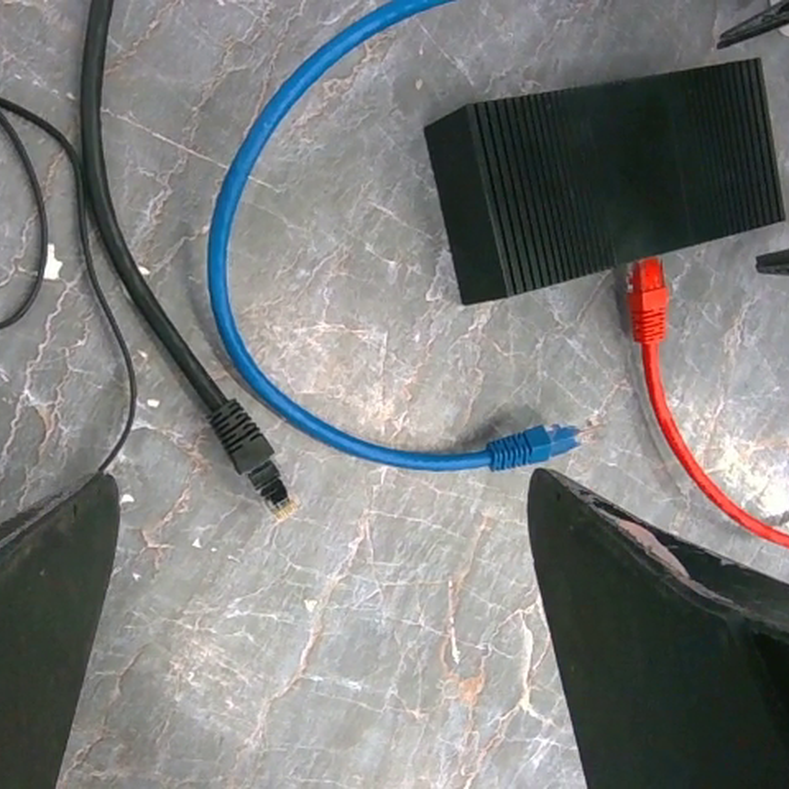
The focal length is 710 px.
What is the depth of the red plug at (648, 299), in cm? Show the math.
Real size ≈ 3.3 cm
Opposite edges: (648, 258), (648, 344)
Size in the image = 344 - 258 = 86 px
Depth = focal length · real size / size in the image = 710 · 3.3 / 86 = 27.2 cm
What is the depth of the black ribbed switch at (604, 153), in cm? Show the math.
Real size ≈ 6.3 cm
Opposite edges: (590, 87), (628, 262)
Size in the image = √((628 - 590)² + (262 - 87)²) = 179 px
Depth = focal length · real size / size in the image = 710 · 6.3 / 179 = 25.0 cm
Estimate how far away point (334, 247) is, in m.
0.25
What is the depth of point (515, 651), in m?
0.28
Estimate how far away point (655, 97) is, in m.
0.26
